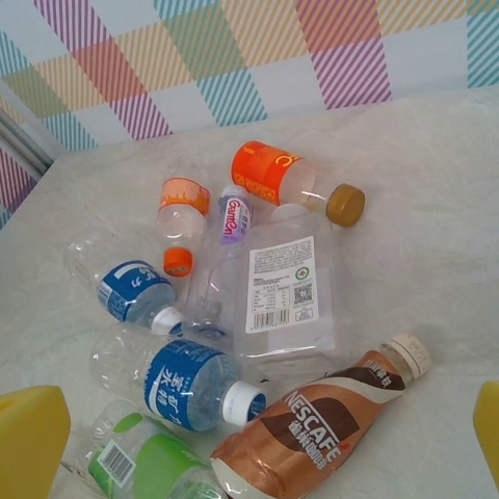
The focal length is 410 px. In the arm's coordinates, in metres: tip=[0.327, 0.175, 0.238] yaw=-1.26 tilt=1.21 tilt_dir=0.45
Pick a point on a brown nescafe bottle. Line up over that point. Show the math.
Brown nescafe bottle: pixel (320, 421)
Spot straight below the gripper: below the picture
Offset right in the picture: about -0.029 m
Offset up in the picture: about 0.053 m
Picture right, in the arm's axes = (cos(yaw), sin(yaw)) = (cos(-1.26), sin(-1.26)) = (0.306, -0.952)
Picture up, in the arm's axes = (-sin(yaw), cos(yaw)) = (0.952, 0.306)
Move = offset right * picture right + offset up * picture up = -0.029 * (0.306, -0.952) + 0.053 * (0.952, 0.306) = (0.042, 0.044) m
Target = tip + move = (0.327, 0.175) + (0.042, 0.044) = (0.369, 0.219) m
Distance to move = sqrt(0.042^2 + 0.044^2) = 0.061 m
Lined up before moving (within 0.02 m)? 0.061 >= 0.02, so no
